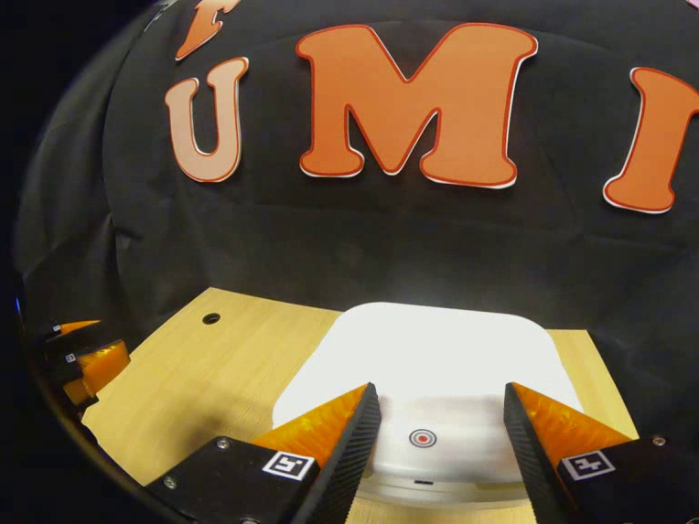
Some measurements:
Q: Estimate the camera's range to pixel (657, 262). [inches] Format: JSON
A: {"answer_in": 12.3}
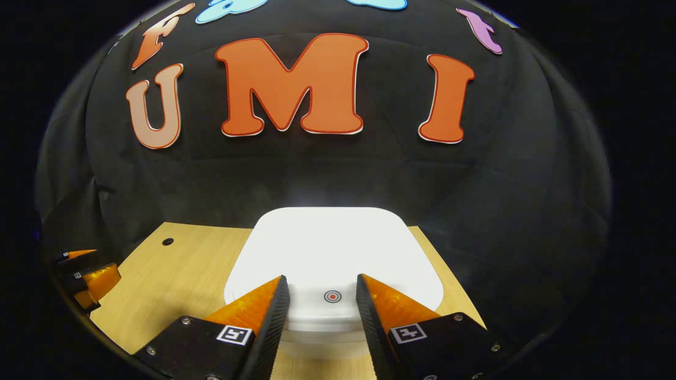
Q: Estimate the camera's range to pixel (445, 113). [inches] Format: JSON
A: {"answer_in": 16.2}
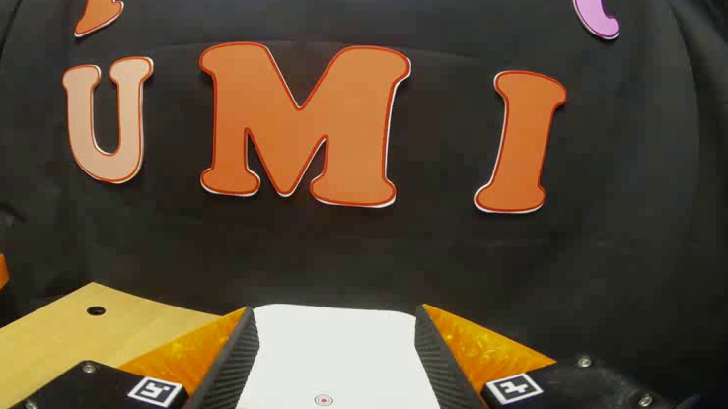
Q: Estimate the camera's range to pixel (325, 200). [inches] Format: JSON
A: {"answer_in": 21.0}
